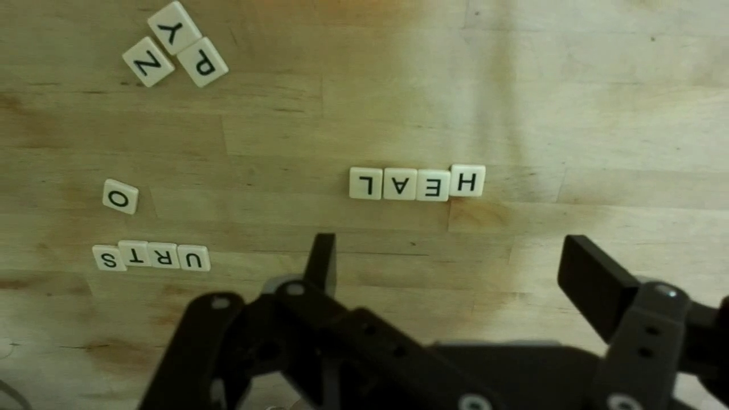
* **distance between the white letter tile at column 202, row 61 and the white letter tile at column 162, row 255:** 0.13 m.
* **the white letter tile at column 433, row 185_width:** 0.02 m.
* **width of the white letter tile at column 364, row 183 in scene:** 0.02 m.
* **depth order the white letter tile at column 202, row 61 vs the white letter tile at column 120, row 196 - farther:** The white letter tile at column 120, row 196.
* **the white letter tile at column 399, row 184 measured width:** 0.02 m.
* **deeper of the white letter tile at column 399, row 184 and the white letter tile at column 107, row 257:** The white letter tile at column 107, row 257.
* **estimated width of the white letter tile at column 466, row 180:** 0.02 m.
